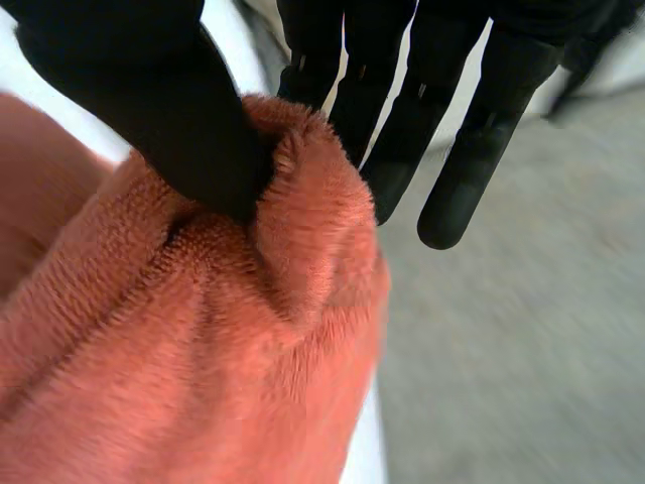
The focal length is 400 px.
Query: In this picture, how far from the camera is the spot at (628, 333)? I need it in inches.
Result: 21.5
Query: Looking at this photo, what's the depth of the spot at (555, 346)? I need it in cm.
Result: 57.4
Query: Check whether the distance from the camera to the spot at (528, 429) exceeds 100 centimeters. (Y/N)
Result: N
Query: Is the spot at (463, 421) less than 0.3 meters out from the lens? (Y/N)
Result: N
